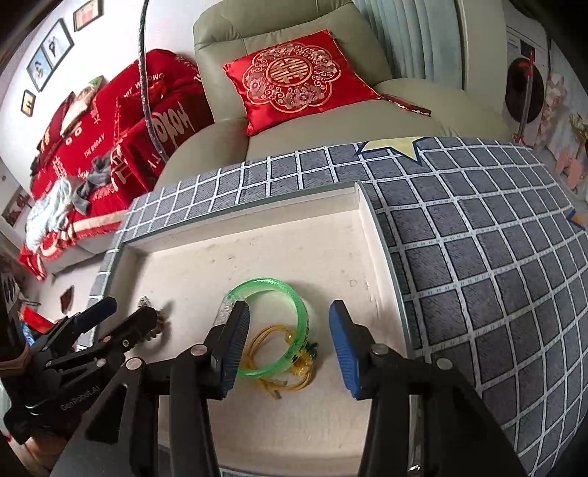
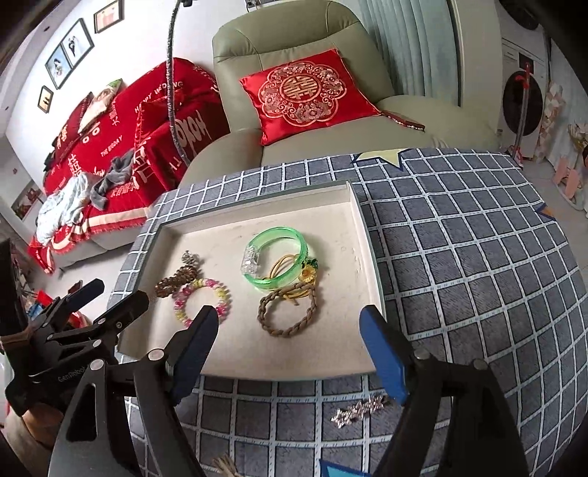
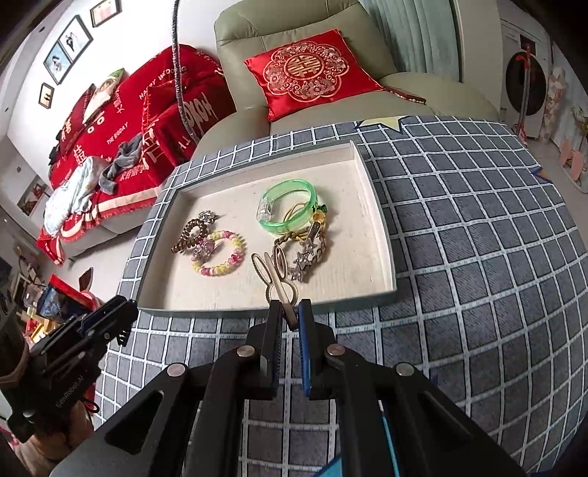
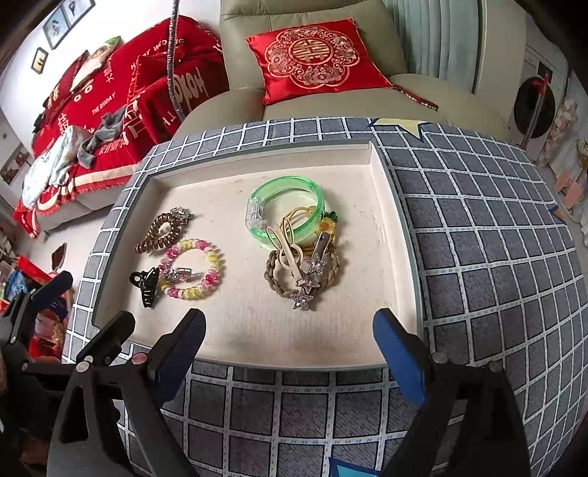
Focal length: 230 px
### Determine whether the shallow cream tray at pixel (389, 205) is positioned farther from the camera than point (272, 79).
no

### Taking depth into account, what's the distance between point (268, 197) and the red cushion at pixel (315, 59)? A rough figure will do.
Roughly 0.63 m in a straight line.

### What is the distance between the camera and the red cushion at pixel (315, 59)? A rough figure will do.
Roughly 0.52 m from the viewpoint.

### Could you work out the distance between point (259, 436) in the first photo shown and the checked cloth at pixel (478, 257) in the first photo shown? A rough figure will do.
Looks like 0.22 m.

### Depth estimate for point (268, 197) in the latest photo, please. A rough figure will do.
I'd estimate 0.22 m.

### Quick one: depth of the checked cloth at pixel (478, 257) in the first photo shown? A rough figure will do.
That's 0.14 m.

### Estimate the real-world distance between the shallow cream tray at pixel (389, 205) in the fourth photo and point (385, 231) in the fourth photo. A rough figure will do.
Around 0.02 m.

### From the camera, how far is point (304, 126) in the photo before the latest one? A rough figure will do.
Roughly 0.58 m from the viewpoint.

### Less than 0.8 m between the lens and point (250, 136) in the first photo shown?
yes

